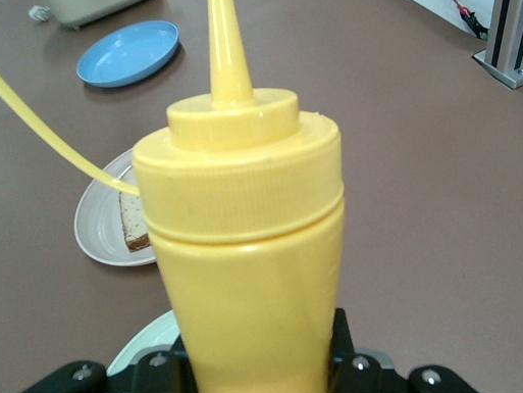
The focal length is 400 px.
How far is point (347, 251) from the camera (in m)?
0.40
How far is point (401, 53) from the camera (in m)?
0.58
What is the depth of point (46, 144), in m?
0.63
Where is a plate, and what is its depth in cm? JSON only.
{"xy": [126, 56], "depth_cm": 74.3}
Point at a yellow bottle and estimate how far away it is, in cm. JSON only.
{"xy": [240, 182], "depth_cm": 9.0}
